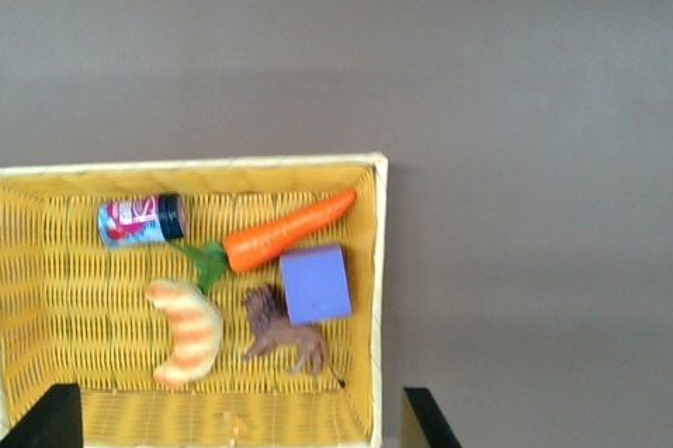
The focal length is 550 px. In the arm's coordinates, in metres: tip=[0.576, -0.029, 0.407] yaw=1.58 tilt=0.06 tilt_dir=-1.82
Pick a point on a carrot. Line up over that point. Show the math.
Carrot: at (253, 247)
Spot straight below the gripper: (289, 225)
Gap right in the picture ≈ -0.034 m
Gap up in the picture ≈ -0.021 m
Picture right, in the arm's axes = (cos(yaw), sin(yaw)) = (cos(1.58), sin(1.58)) = (-0.009, 1.000)
Picture up, in the arm's axes = (-sin(yaw), cos(yaw)) = (-1.000, -0.009)
Move = gap right · picture right + gap up · picture up = -0.034 · (-0.009, 1.000) + (-0.021) · (-1.000, -0.009) = (0.021, -0.034) m
Goal = tip + move = (0.576, -0.029) + (0.021, -0.034) = (0.597, -0.063) m
Length of the move = √(0.021² + (-0.034)²) = 0.040 m
Lined up before the move (within 0.02 m)? 0.040 ≥ 0.02, so no
